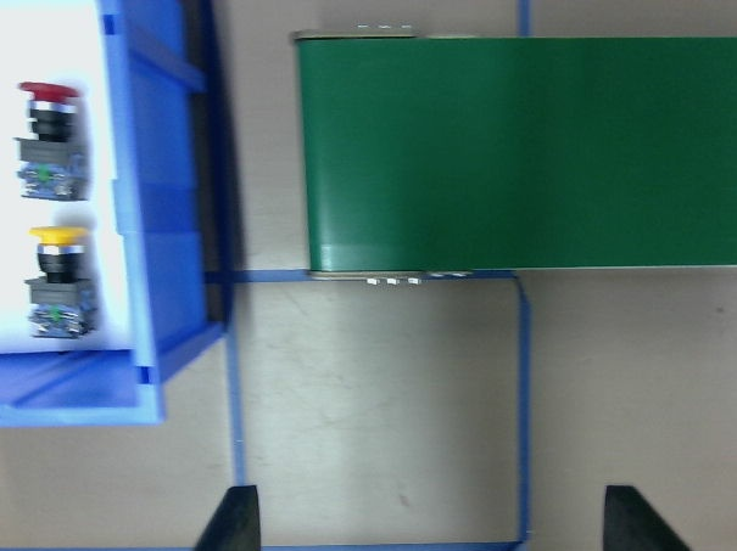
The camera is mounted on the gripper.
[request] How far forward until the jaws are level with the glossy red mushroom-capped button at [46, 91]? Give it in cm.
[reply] 23.1 cm
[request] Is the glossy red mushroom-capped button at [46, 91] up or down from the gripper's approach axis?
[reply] Up
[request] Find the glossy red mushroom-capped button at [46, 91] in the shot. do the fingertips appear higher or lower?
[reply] Lower
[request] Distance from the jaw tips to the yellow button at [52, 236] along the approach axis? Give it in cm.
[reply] 24.2 cm
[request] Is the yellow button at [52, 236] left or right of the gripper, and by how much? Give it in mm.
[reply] Left by 252 mm
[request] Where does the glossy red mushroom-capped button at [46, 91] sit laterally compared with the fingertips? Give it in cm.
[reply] Left by 24.4 cm
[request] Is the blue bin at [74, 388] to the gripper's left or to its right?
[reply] Left
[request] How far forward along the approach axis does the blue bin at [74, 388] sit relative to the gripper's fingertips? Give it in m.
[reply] 0.194 m
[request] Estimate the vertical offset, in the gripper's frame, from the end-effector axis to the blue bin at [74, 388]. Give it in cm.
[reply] Down by 2.5 cm
